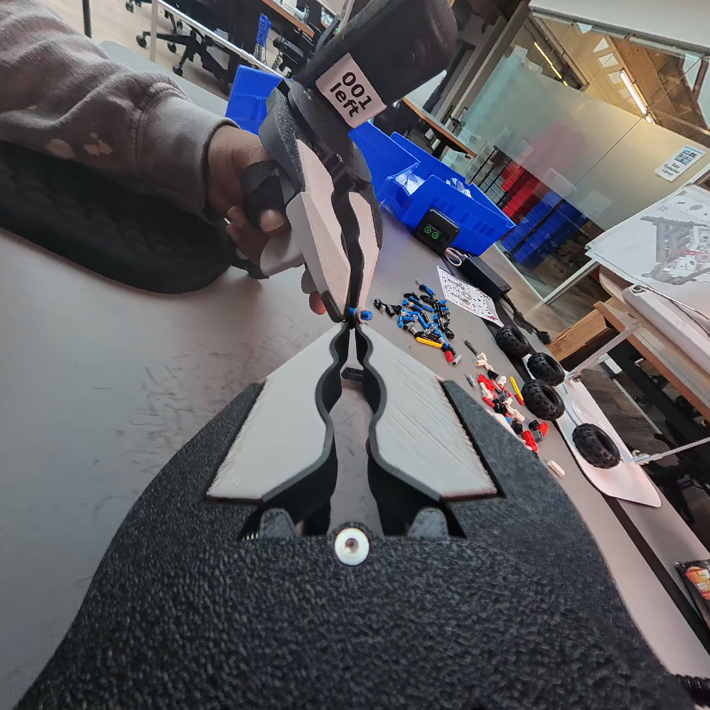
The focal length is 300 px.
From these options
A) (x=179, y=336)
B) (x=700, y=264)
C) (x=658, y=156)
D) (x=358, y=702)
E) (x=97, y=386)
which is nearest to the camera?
(x=358, y=702)

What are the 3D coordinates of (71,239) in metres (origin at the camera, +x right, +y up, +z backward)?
(-0.186, 0.076, -0.195)

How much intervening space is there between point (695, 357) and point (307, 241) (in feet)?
1.41

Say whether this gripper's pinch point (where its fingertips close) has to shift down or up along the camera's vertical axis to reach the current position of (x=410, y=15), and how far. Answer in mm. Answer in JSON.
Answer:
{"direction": "up", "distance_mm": 160}

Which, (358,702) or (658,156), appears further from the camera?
(658,156)

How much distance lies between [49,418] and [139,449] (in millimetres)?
42

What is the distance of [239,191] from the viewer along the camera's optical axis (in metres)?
0.22

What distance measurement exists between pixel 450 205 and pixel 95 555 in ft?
2.25

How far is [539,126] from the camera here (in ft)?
13.85

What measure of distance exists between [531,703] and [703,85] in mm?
5368

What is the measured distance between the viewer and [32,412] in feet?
0.47

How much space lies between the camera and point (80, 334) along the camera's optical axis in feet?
0.58

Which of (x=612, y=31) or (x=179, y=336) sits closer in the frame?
(x=179, y=336)

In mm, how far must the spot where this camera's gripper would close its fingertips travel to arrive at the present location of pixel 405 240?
471

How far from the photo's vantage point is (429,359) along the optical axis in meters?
0.35

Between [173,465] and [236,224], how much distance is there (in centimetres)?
18.5

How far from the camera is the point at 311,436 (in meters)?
0.08

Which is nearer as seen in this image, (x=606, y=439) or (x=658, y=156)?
(x=606, y=439)

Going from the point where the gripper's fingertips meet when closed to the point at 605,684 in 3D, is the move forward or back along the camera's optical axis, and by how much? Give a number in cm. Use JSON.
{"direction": "back", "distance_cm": 11.4}

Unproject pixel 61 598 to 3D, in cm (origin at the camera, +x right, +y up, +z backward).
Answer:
(-11.2, -9.3, -11.4)

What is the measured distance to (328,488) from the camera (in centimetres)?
7.5

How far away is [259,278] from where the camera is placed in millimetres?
282

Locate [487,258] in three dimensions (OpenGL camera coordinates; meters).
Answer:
(1.690, 1.232, -3.809)

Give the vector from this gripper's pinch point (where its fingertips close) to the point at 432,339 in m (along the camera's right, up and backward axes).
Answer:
(0.098, 0.005, -0.222)

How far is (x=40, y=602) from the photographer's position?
11.1 centimetres

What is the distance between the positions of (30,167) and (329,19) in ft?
11.33

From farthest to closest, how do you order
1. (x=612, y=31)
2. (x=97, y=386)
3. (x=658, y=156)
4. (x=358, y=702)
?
(x=612, y=31) → (x=658, y=156) → (x=97, y=386) → (x=358, y=702)
